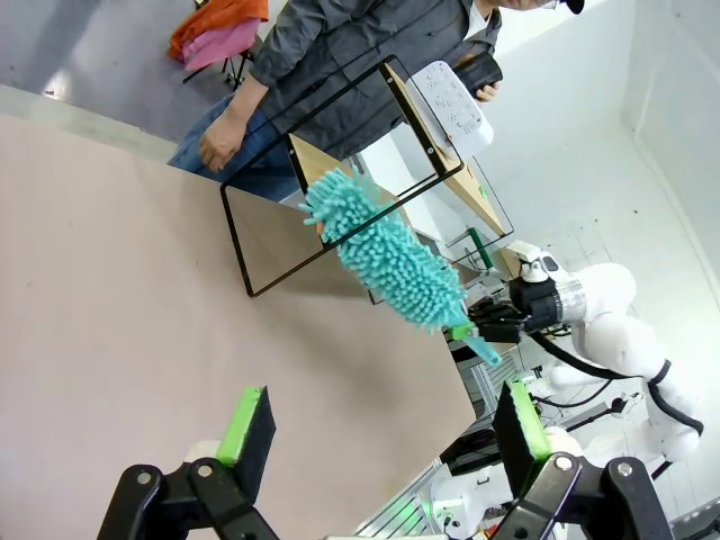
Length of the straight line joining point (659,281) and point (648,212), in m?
0.50
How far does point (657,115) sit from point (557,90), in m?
0.74
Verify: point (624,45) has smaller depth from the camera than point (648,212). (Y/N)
Y
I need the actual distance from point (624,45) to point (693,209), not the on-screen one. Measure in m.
1.15
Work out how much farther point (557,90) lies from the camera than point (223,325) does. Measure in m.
1.55
